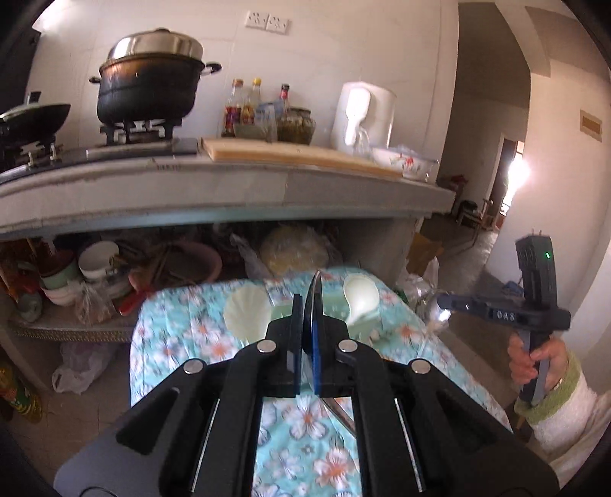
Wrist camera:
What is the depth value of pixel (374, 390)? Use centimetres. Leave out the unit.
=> 5.7
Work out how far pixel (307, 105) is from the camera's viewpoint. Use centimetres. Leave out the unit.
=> 86.5
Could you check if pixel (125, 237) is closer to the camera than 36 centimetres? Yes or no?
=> no
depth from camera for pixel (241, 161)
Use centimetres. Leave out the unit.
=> 34.6
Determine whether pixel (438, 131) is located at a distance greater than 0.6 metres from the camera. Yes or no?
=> yes
